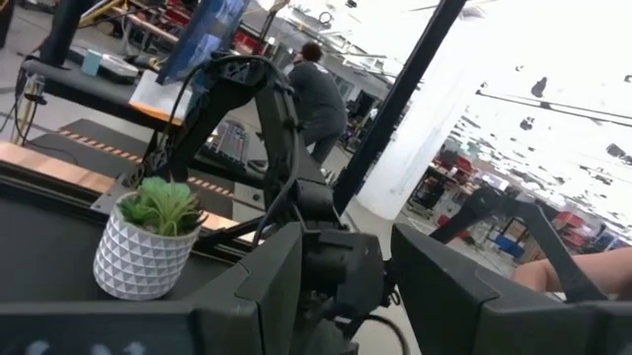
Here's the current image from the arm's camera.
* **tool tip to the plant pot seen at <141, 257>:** 17.4 in.
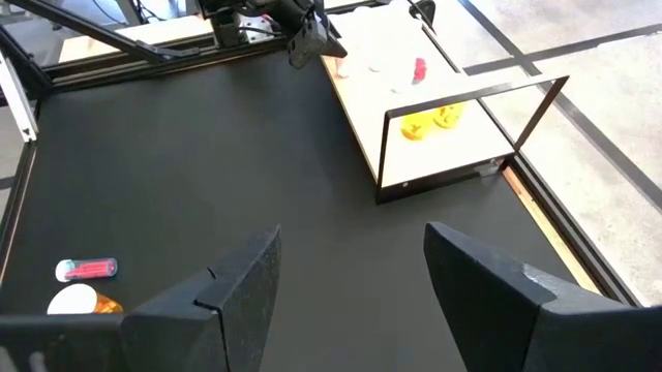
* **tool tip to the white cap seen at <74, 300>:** 15.5 in.
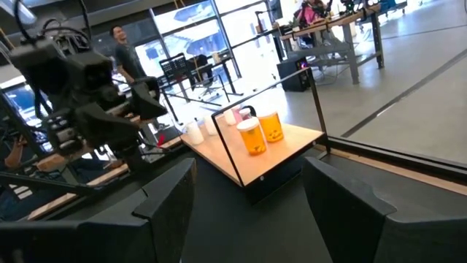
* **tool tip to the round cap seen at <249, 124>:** 14.7 in.
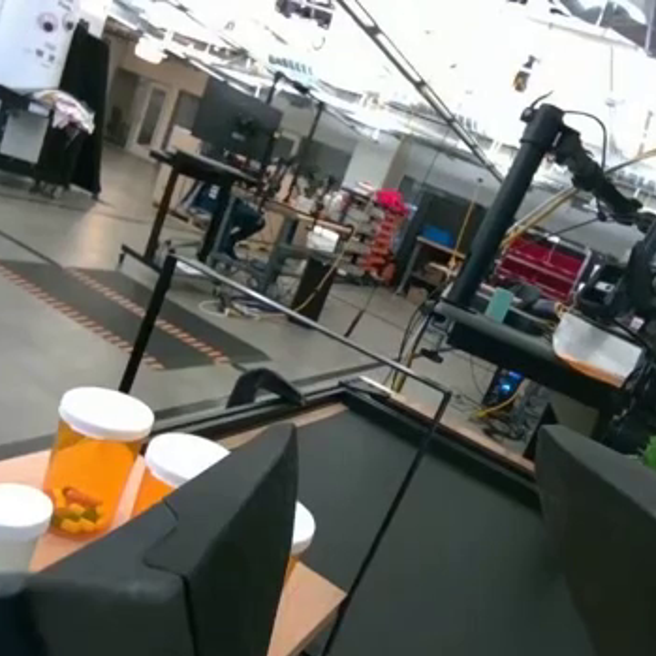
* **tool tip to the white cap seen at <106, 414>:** 11.2 in.
